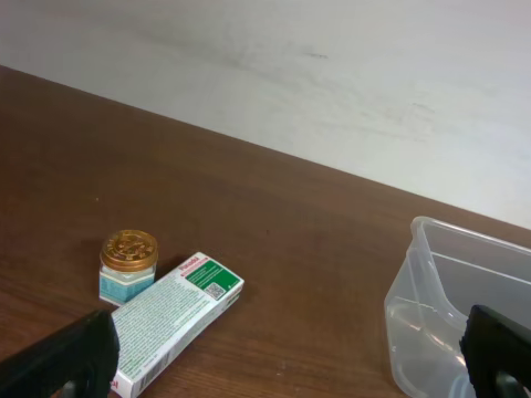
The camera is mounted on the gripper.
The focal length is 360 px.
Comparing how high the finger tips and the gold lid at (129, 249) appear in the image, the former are lower.
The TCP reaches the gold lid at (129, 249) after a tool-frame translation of 12.2 cm to the left, 7.8 cm down and 15.1 cm forward.
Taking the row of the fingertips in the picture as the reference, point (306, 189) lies above it.
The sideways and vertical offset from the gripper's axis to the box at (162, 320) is 9.1 cm to the left and 11.2 cm down.
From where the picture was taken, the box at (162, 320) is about 24.8 cm away.
